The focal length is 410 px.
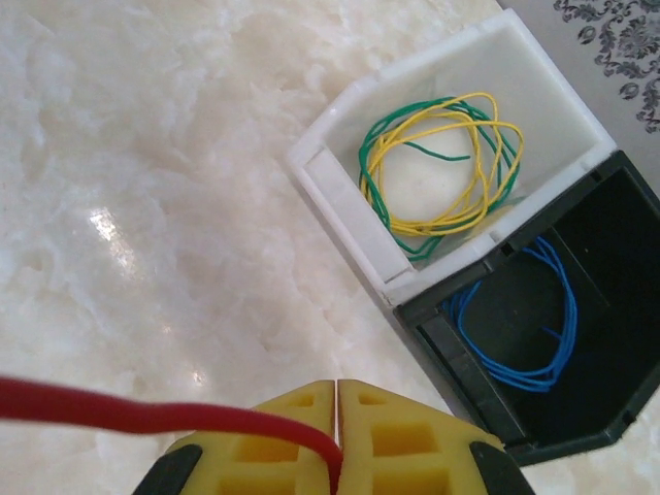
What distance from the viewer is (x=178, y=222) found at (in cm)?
26.4

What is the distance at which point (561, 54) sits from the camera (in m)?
0.366

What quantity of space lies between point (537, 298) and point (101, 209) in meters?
0.316

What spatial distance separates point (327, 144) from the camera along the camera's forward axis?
10.00 inches

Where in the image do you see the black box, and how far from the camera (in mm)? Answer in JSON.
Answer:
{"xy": [619, 237], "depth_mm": 291}

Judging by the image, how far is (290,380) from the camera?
0.257 meters

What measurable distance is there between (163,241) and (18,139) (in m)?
0.110

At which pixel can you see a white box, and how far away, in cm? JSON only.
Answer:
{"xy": [340, 196], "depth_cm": 25.3}

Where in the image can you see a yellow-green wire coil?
(443, 165)

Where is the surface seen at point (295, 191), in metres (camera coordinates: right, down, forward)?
(-0.025, -0.043, 0.289)

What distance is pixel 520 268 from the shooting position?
313mm

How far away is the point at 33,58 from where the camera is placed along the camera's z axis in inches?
10.50

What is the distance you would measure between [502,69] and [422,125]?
0.067 metres

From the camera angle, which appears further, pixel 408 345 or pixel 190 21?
pixel 190 21

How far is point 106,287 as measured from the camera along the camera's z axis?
24.4 centimetres

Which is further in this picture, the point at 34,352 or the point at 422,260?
the point at 422,260

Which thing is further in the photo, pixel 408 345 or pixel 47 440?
pixel 408 345

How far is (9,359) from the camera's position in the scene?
0.731ft

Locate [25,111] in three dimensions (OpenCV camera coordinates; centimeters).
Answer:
(-19.5, -9.0, 25.7)

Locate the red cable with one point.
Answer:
(124, 415)

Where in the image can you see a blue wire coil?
(526,340)

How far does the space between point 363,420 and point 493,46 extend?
0.959 feet
